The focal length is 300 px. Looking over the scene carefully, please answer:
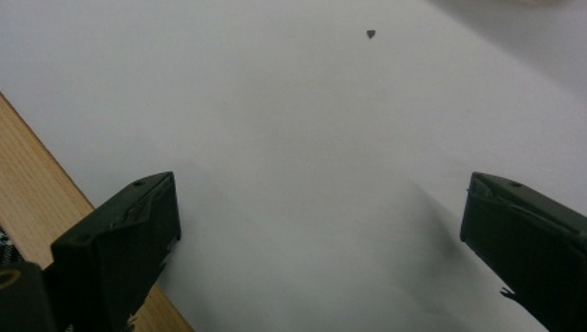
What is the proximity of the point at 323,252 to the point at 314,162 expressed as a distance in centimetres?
3.3

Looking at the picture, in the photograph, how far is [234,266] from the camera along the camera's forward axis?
0.101 metres

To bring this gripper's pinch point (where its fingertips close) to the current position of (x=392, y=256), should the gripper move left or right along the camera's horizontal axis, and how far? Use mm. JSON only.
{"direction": "right", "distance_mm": 25}

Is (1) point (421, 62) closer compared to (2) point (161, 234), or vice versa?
(2) point (161, 234)

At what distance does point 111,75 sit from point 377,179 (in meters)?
0.115

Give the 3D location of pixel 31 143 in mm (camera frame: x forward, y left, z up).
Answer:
(113, 99, 9)

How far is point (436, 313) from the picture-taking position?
9.9 cm

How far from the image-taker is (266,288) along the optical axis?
0.325 ft

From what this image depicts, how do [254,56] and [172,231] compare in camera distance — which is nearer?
[172,231]

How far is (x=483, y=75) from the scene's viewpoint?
129mm

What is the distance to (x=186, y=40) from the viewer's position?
0.429 ft

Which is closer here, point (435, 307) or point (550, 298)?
point (550, 298)

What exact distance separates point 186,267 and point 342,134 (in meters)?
0.074

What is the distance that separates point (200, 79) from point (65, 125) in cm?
5.4

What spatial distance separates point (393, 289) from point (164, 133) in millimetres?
101

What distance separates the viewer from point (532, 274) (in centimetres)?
6.6

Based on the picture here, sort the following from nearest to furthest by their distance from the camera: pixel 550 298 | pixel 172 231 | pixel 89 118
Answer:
pixel 550 298, pixel 172 231, pixel 89 118

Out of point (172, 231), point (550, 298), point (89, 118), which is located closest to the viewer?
point (550, 298)

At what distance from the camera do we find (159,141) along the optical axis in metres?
0.115

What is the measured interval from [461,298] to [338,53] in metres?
0.105

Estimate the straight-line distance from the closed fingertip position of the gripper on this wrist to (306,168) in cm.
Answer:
0.7

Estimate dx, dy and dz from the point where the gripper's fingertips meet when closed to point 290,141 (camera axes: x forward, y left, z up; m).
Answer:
(0.004, 0.010, 0.016)

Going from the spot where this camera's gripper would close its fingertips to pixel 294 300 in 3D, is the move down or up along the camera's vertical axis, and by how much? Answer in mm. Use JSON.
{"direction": "down", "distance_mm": 38}

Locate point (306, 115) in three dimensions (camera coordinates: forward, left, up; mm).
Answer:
(120, -5, 20)

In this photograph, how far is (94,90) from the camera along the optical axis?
12.1 cm

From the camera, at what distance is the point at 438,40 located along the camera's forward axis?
0.440 feet

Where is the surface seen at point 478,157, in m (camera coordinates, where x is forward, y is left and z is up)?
(0.116, -0.072, 0.003)
